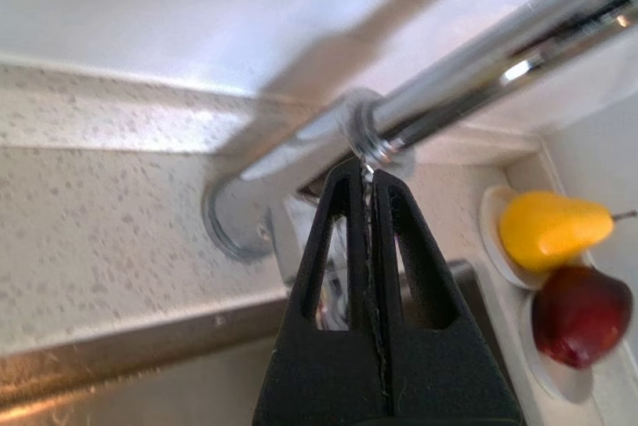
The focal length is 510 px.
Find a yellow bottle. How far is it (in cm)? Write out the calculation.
Location: (553, 225)
Edge pixels: (555, 268), (571, 198)
Size in the image = sqrt((571 - 555)**2 + (268 - 198)**2) = 72 px
True size ~ 6.3 cm
Depth = focal length * true size / size in the image = 510 * 6.3 / 72 = 44.6 cm
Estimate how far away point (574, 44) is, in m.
0.168
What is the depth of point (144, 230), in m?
0.242
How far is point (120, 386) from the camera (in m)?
0.399
